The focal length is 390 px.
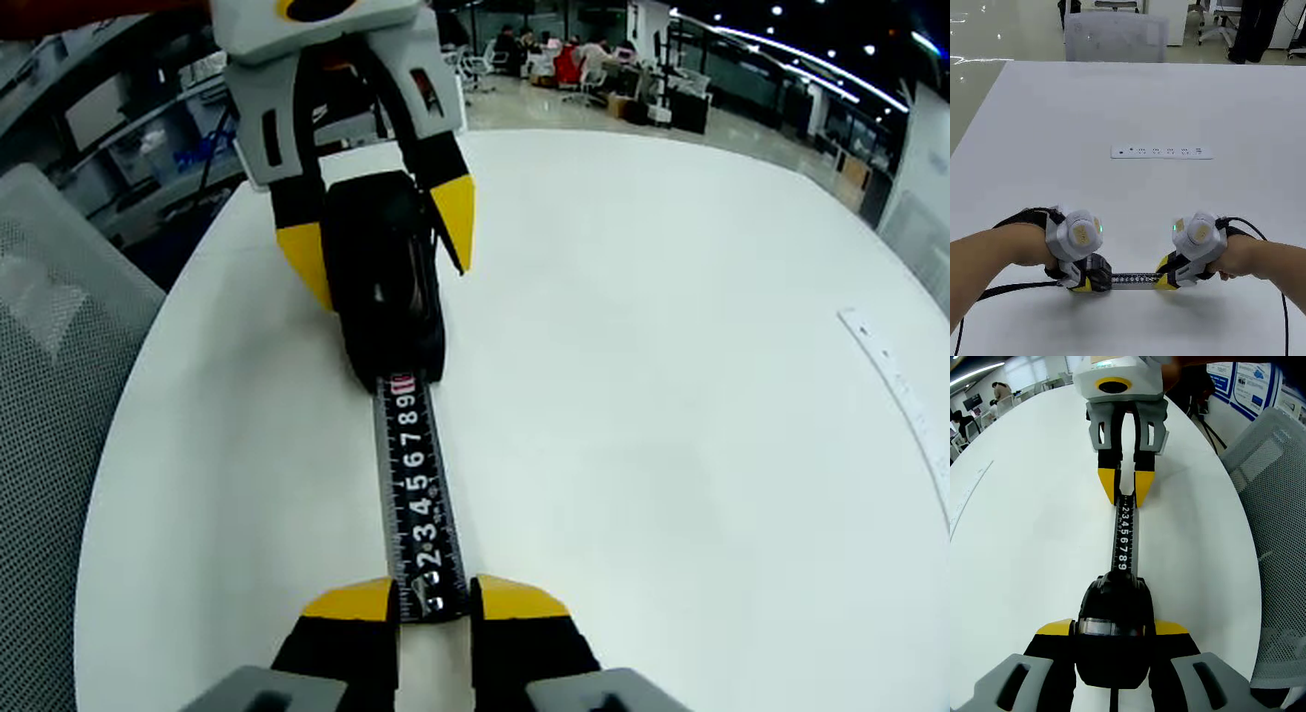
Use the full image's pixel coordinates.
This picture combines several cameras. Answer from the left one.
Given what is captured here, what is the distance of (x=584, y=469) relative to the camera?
0.504ft

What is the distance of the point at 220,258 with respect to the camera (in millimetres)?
291

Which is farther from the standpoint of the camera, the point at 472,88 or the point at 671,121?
the point at 472,88

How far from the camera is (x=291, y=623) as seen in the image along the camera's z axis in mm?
107

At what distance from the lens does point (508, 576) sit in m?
0.12

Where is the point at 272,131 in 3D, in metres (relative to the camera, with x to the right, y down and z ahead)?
(-0.086, -0.103, 0.136)

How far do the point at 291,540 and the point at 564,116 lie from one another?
14.447 feet

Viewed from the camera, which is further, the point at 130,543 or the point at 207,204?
the point at 207,204

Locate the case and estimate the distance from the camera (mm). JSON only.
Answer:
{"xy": [391, 281], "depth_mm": 151}

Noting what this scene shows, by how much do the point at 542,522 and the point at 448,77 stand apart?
0.19m

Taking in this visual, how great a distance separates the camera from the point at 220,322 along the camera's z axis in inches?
8.99

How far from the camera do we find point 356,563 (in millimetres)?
126

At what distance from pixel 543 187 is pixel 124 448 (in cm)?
39.6

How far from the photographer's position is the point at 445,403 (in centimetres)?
17.8

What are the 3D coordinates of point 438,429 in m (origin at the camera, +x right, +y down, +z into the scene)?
(-0.016, 0.032, 0.168)

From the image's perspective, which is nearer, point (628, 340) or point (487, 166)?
point (628, 340)

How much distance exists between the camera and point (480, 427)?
169 millimetres

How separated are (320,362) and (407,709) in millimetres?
170
